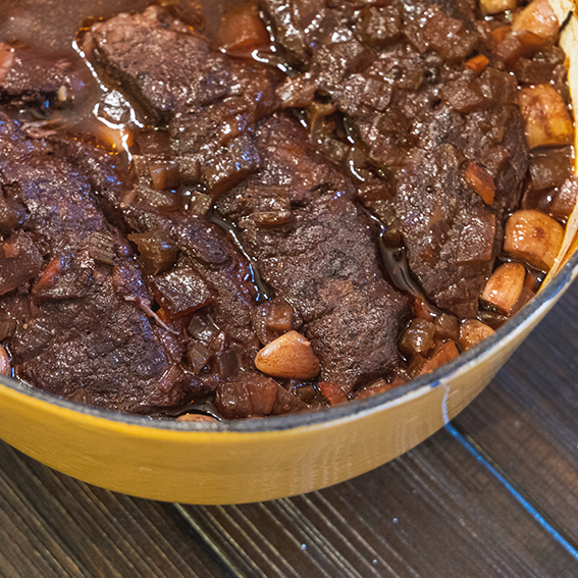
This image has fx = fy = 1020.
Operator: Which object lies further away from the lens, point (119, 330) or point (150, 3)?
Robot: Point (150, 3) is further.
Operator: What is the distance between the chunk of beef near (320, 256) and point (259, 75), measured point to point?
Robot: That's roughly 6.7 cm.
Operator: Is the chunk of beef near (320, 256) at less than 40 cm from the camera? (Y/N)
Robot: Y.
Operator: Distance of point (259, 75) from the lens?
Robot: 33.4 cm, roughly.
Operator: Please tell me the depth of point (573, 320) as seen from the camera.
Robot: 35.1 cm, roughly.
